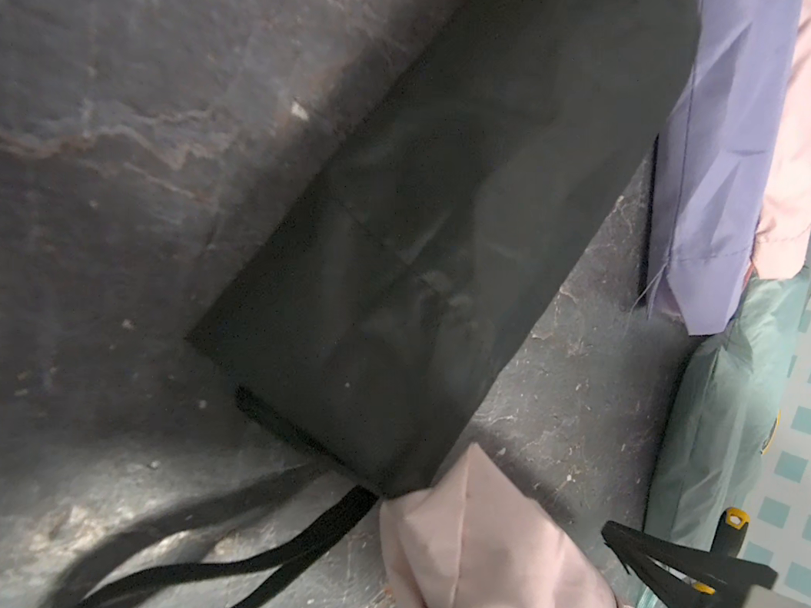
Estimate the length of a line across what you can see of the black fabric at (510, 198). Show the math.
Real size ≈ 6.3 cm
Opposite edges: (375, 109), (584, 247)
Size in the image = √((584 − 375)² + (247 − 109)²) = 250 px
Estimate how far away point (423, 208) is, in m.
0.104
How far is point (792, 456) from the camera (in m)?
0.681
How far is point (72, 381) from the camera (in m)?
0.093
